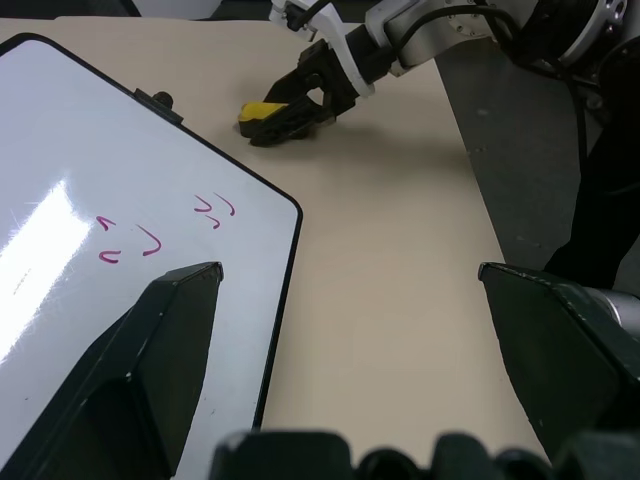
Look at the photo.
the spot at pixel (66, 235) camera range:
6.8 inches
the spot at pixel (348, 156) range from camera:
14.1 inches
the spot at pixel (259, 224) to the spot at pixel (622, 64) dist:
10.8 inches
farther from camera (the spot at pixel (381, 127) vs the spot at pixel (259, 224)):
the spot at pixel (381, 127)
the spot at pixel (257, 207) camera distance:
10.3 inches
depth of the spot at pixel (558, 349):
2.8 inches
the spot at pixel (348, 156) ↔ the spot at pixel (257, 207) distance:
5.2 inches
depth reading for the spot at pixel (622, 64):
10.7 inches
